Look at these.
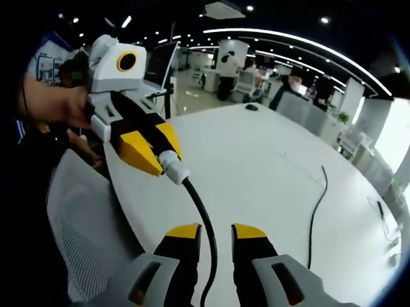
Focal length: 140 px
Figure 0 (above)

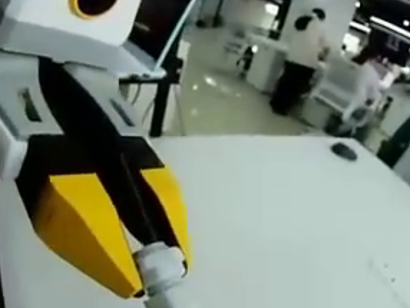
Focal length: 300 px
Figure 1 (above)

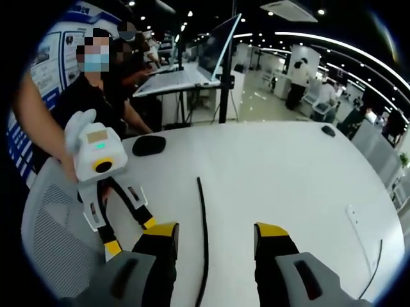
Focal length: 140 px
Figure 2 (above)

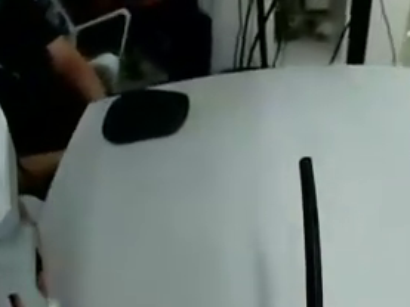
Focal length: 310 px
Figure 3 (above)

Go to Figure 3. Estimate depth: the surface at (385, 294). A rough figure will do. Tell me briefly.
It's roughly 16 cm from the lens.
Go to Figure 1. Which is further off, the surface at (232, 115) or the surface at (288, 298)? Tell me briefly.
That's the surface at (232, 115).
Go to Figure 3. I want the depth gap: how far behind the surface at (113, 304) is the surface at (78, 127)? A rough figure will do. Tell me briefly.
It's 18 cm farther away.
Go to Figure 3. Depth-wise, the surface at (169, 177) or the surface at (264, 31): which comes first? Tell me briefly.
I'd say the surface at (169, 177).
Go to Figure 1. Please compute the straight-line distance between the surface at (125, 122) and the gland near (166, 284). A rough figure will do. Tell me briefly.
The distance is about 8 cm.
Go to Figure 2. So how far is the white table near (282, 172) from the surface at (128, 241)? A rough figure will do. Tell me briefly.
Roughly 38 cm.
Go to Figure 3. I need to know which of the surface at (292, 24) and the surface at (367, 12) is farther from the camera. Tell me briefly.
The farther one is the surface at (292, 24).
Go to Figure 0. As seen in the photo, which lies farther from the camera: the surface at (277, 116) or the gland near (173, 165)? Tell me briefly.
Looks like the surface at (277, 116).
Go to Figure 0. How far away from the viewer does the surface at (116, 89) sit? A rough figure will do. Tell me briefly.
Looks like 12 cm.
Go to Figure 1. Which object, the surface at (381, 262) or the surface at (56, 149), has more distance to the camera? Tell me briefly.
The surface at (381, 262), by depth.
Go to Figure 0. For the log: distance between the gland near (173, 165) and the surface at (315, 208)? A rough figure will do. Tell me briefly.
They're about 47 cm apart.
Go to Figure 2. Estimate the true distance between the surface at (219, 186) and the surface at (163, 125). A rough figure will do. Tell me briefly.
It's about 142 cm.
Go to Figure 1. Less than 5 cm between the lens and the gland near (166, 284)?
No
